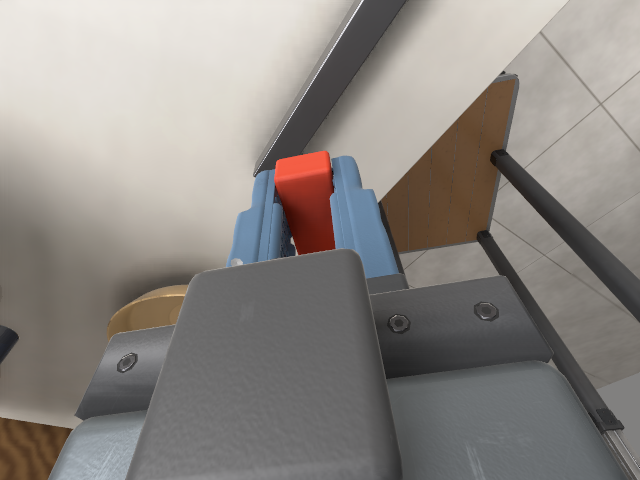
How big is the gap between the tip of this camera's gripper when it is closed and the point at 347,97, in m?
0.21

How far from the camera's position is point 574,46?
1.16 m

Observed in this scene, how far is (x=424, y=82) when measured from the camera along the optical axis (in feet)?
1.05

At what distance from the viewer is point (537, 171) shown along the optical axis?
58.64 inches

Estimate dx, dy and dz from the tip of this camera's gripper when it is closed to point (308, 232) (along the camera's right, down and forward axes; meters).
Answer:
(-0.001, 0.021, -0.005)

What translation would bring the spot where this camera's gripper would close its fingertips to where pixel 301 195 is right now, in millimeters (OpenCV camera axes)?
(-3, 6, -18)

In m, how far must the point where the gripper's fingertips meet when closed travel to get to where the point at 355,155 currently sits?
0.23

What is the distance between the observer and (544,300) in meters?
2.13

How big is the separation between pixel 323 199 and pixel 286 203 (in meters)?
0.02

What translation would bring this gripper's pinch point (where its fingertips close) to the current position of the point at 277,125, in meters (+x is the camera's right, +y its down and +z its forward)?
(-0.040, -0.096, 0.186)

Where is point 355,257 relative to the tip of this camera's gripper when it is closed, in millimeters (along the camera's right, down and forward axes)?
(11, 28, -101)

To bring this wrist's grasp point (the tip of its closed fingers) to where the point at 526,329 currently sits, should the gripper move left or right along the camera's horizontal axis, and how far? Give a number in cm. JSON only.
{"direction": "right", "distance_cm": 4.4}

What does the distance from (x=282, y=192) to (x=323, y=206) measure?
1.9 cm

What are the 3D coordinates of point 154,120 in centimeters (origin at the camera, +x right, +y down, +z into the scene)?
(-16.9, -12.2, 33.4)

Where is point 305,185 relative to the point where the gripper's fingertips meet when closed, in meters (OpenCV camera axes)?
(-0.001, 0.002, -0.022)

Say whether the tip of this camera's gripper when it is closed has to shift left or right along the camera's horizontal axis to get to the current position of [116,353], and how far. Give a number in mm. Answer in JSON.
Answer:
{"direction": "left", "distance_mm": 43}

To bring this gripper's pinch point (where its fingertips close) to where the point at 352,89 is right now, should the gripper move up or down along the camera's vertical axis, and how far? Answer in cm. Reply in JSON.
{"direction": "up", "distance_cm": 12.4}

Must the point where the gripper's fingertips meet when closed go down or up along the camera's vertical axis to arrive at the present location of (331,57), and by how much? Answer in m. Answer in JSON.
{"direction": "up", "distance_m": 0.130}

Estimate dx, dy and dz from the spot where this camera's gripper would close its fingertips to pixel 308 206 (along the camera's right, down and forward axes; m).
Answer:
(0.000, 0.010, -0.015)

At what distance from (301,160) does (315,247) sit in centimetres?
4.2
